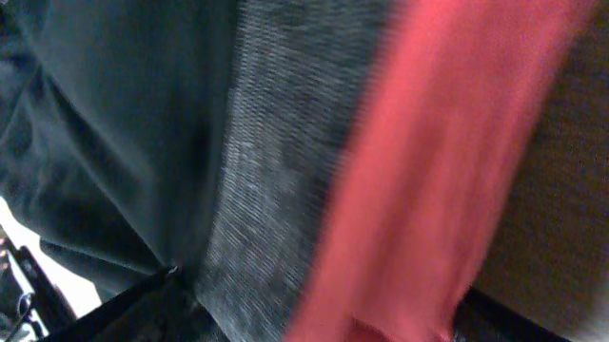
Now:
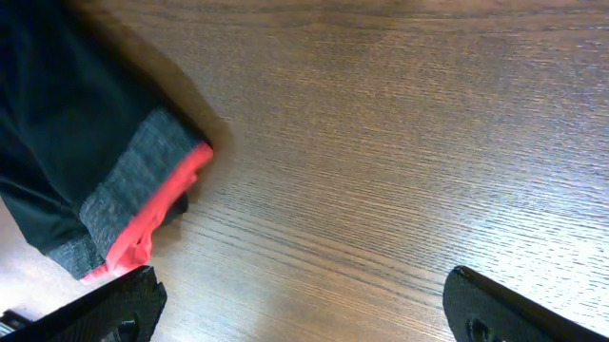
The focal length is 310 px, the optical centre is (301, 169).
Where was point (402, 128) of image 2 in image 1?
out of view
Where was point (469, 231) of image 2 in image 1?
out of view
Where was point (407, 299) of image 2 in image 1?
out of view
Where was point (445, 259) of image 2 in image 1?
out of view
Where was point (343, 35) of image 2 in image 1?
out of view
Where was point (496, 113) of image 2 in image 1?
out of view
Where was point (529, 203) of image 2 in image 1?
out of view
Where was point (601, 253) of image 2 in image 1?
out of view
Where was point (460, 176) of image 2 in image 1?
out of view
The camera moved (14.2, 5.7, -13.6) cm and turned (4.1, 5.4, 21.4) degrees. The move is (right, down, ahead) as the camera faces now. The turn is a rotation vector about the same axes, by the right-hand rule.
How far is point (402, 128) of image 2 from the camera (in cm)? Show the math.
Match in image 1: out of view, so can't triangulate
Estimated depth ~ 16.9 cm
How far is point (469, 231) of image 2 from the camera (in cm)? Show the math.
Match in image 1: out of view, so can't triangulate
Estimated depth ~ 17.7 cm
